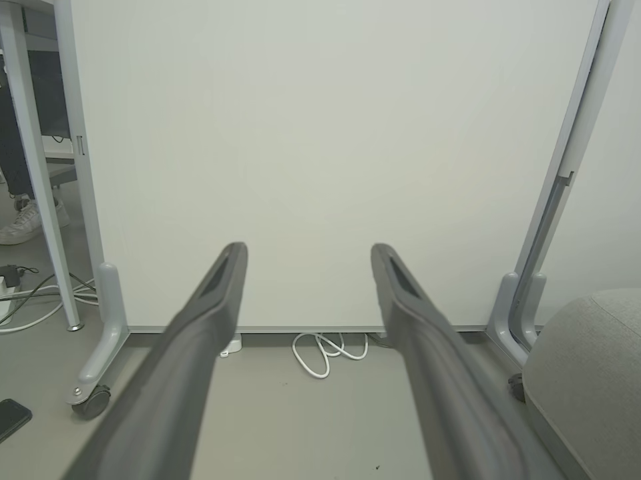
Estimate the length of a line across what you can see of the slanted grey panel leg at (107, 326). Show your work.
Real size ≈ 24.0 cm
Endpoints: (91, 395), (119, 278)
Apparent size = √((119 − 91)² + (395 − 278)²) = 120 px
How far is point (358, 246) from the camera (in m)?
0.754
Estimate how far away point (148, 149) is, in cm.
63.0
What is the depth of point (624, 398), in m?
0.435
